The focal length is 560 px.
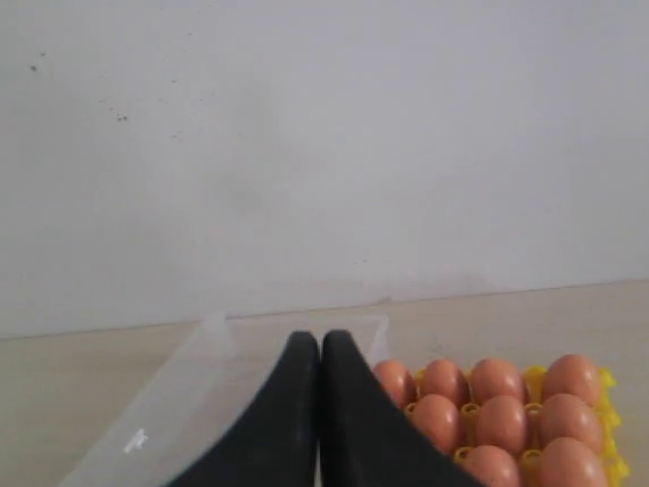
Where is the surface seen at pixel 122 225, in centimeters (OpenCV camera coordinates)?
(-28.6, -2.5, 79.7)

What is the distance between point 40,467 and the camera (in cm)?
64.2

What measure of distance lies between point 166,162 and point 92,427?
33.6cm

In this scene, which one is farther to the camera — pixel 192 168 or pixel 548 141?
pixel 192 168

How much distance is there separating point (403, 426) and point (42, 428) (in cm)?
75.6

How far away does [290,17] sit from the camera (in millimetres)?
599

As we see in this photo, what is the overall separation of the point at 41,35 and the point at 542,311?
2.253ft

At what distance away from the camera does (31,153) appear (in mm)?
779

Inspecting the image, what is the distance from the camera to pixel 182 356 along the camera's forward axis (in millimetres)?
677

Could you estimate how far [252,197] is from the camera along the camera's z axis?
721 millimetres

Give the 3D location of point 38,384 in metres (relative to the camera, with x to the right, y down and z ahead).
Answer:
(-0.413, 0.202, 0.826)

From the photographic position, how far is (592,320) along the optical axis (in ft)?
2.021

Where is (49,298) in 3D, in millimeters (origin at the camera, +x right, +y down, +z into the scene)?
(-439, 88, 908)

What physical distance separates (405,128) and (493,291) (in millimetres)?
233

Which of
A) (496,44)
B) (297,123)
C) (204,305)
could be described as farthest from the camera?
(204,305)

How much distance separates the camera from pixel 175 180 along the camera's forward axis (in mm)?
737

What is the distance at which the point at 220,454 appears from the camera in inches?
2.90

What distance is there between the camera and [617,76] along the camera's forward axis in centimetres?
54.8

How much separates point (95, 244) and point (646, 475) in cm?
72.2

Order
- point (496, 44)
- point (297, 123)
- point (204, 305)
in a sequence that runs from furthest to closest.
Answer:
point (204, 305) > point (297, 123) > point (496, 44)

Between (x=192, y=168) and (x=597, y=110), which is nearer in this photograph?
(x=597, y=110)

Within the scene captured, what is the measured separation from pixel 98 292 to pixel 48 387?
0.149m

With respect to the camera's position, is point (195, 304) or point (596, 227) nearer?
point (596, 227)
